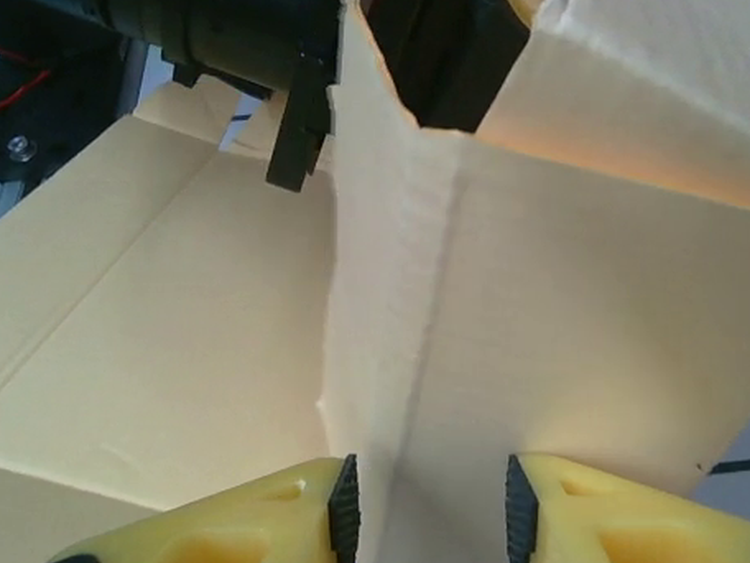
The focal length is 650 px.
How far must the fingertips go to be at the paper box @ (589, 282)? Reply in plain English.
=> From the fingertips, the distance to the paper box @ (589, 282) comes to 4.0 cm.
